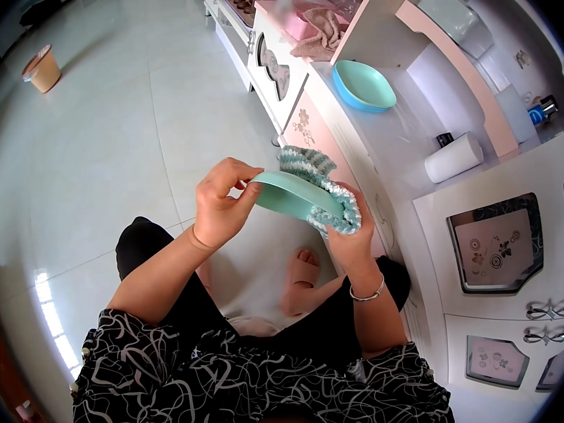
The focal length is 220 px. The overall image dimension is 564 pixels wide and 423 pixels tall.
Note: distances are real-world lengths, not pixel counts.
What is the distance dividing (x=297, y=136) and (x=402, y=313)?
0.536m

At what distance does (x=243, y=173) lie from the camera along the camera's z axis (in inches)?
8.80

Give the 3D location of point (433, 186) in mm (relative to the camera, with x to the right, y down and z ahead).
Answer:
(327, -53, 381)

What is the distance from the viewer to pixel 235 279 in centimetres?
65.2

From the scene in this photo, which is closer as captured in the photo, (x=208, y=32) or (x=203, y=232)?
(x=203, y=232)

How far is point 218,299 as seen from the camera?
0.606 metres

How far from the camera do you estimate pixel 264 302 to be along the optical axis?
680 millimetres

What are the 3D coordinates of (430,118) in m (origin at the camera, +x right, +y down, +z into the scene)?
(0.399, -0.245, 0.437)

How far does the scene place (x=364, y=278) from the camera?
26.0cm

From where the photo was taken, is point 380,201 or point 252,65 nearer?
point 380,201

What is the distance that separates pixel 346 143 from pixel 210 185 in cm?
30.3

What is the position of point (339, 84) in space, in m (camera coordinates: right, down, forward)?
(0.110, -0.236, 0.344)

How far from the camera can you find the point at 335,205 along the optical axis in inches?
8.82

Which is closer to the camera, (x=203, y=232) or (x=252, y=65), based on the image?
(x=203, y=232)

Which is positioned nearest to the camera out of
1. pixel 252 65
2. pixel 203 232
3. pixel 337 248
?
pixel 203 232

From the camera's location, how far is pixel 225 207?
8.65 inches

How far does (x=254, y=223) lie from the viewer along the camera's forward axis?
2.479 ft

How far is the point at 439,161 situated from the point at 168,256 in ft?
1.688

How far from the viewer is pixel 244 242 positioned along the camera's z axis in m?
0.712

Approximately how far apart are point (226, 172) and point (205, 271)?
1.557ft

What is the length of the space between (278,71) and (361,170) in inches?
16.43

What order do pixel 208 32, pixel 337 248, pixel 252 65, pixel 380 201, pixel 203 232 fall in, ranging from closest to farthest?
pixel 203 232
pixel 337 248
pixel 380 201
pixel 252 65
pixel 208 32

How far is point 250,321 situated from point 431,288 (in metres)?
0.422
